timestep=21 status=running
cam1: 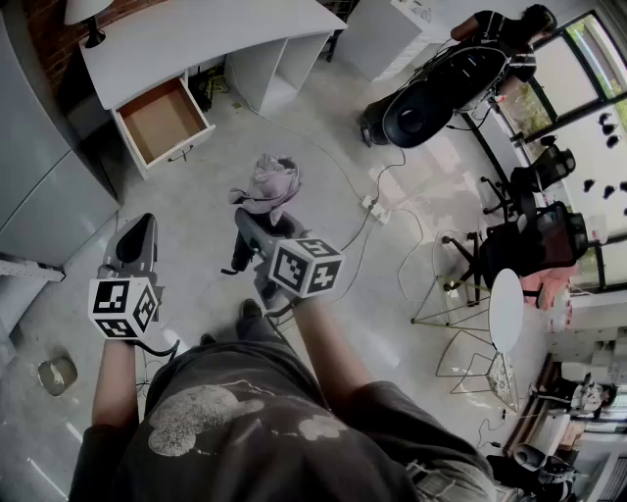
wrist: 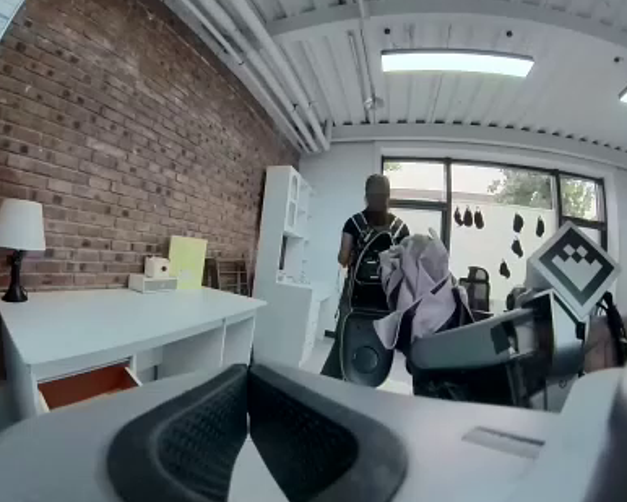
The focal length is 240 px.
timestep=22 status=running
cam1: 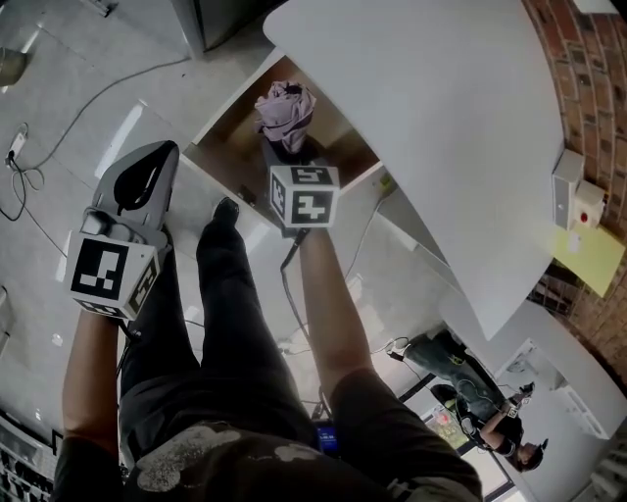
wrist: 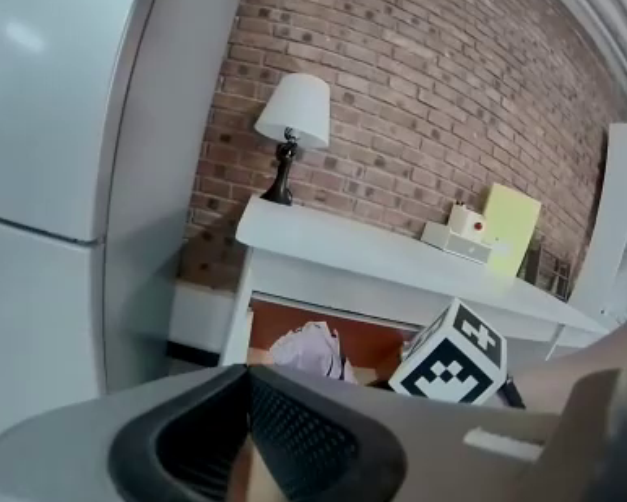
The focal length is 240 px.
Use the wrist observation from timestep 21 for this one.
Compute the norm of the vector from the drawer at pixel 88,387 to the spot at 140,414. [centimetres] I get 79 cm.
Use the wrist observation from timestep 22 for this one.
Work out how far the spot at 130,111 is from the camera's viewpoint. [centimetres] Maybe 22 cm.
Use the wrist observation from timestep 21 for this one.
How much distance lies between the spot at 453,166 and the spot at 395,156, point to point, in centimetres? Approximately 88 cm.
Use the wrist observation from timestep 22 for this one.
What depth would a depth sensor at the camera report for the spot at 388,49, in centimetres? 76 cm, roughly.
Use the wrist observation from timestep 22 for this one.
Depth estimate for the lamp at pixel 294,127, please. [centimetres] I'd estimate 57 cm.
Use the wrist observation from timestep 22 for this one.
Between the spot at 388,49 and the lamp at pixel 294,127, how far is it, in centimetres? Around 58 cm, point to point.
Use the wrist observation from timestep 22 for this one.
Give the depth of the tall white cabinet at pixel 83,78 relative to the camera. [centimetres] Estimated at 15 cm.
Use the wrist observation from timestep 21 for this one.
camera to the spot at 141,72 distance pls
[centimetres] Roughly 95 cm.
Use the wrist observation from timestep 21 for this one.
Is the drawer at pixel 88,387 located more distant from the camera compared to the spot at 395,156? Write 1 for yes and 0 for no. 0
